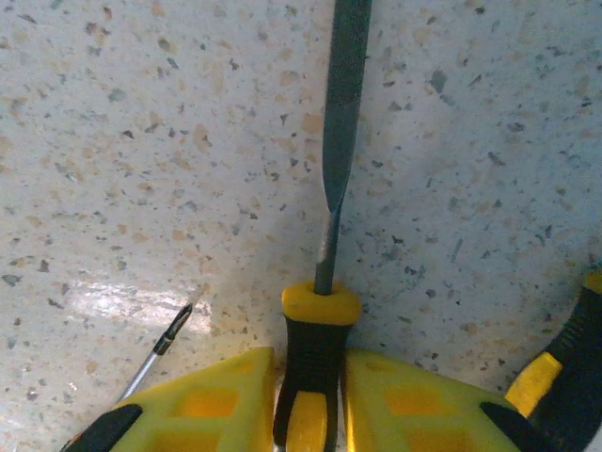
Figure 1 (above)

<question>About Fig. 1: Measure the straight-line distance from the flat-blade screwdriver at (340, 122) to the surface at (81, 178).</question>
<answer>I get 6.0 centimeters.</answer>
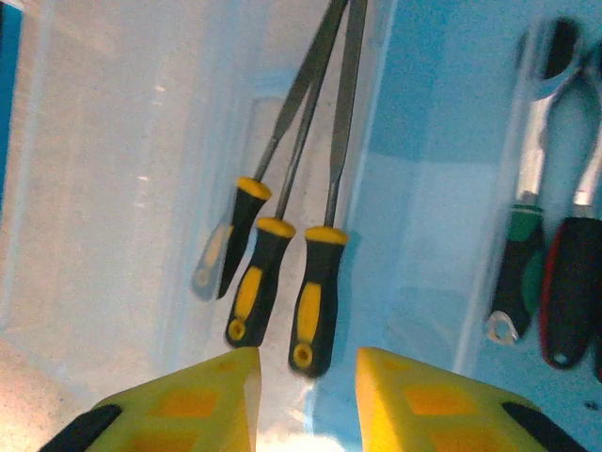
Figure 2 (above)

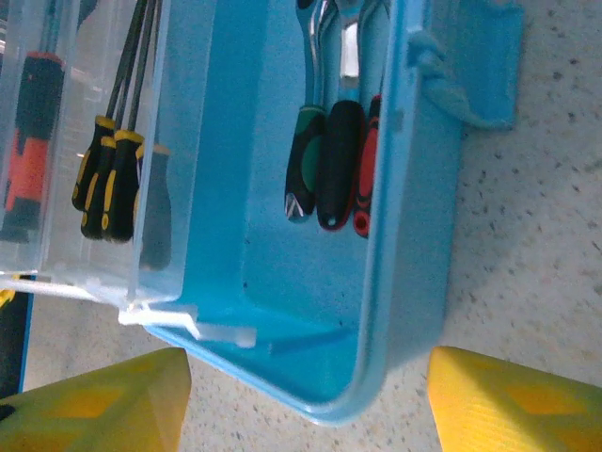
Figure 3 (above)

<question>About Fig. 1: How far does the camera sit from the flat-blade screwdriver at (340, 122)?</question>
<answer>The depth is 7.6 centimeters.</answer>
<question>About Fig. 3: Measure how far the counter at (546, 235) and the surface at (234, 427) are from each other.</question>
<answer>Best guess: 21.7 centimeters.</answer>
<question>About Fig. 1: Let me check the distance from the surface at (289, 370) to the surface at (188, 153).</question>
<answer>Estimated: 5.5 centimeters.</answer>
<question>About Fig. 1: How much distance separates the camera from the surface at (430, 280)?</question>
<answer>8.7 centimeters from the camera.</answer>
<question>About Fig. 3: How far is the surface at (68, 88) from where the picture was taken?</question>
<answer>Approximately 20.3 centimeters.</answer>
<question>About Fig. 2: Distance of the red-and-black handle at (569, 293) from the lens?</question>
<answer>Depth: 15.7 centimeters.</answer>
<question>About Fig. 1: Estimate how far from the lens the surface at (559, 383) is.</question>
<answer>It's about 7.9 centimeters away.</answer>
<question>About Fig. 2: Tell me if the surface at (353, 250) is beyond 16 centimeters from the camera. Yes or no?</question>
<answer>yes</answer>
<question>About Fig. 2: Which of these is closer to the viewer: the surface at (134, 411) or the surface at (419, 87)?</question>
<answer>The surface at (134, 411), I think.</answer>
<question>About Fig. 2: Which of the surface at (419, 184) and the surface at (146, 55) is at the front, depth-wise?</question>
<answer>The surface at (419, 184) is closer to the camera.</answer>
